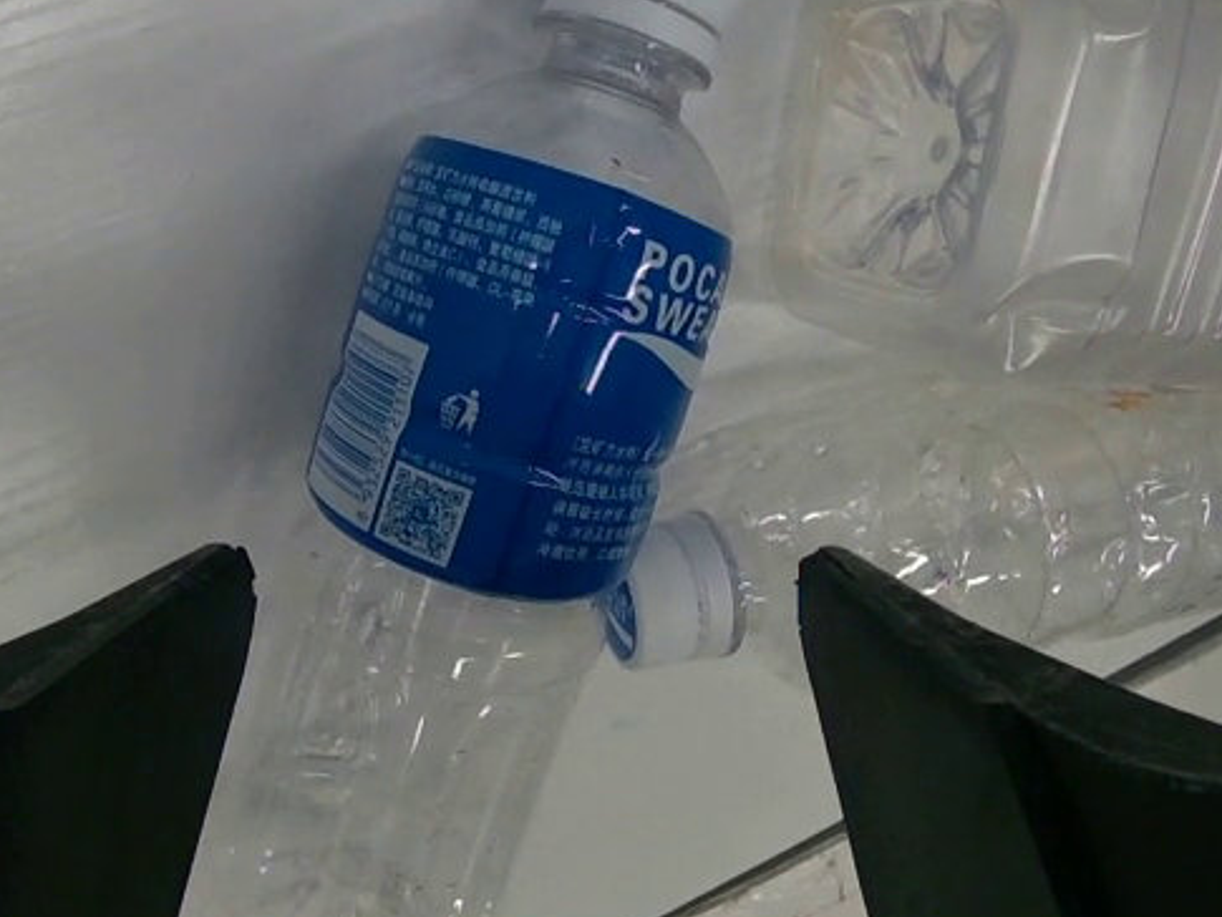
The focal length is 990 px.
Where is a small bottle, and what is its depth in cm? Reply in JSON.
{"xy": [537, 311], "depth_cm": 14.8}
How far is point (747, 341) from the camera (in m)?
0.232
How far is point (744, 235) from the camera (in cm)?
22.2
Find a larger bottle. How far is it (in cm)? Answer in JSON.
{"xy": [1074, 167], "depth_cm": 15.9}
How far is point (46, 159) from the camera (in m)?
0.169
